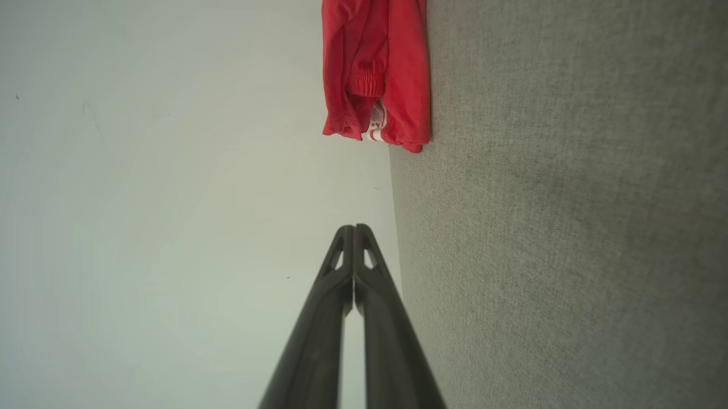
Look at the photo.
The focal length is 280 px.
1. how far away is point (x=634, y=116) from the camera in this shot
0.080 m
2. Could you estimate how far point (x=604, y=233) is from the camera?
0.095 m
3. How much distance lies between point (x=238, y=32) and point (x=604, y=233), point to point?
0.502 m
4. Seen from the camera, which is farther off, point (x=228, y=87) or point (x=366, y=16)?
Point (x=228, y=87)
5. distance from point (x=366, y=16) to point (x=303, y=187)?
0.398 m
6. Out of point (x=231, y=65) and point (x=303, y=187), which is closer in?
Point (x=231, y=65)
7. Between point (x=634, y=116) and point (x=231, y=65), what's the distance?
0.497 m
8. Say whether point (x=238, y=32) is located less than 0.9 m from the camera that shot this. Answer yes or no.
Yes
